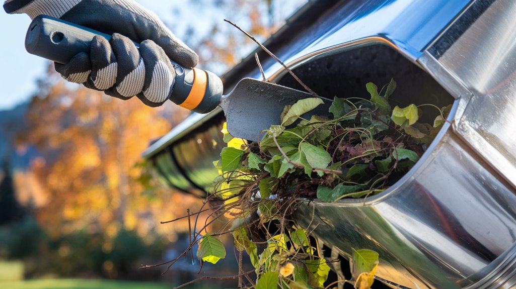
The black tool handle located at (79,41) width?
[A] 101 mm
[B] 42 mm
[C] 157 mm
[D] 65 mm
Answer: [B] 42 mm
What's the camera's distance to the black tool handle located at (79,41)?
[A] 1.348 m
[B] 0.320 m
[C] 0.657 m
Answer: [C] 0.657 m
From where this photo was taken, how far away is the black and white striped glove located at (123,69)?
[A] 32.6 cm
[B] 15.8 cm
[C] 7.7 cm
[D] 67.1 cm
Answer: [D] 67.1 cm
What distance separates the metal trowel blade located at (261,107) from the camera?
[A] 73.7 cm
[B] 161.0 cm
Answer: [A] 73.7 cm
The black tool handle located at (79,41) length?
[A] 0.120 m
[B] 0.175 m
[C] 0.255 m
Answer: [B] 0.175 m
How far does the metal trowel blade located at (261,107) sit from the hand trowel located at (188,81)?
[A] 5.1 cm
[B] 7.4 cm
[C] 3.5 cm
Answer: [B] 7.4 cm
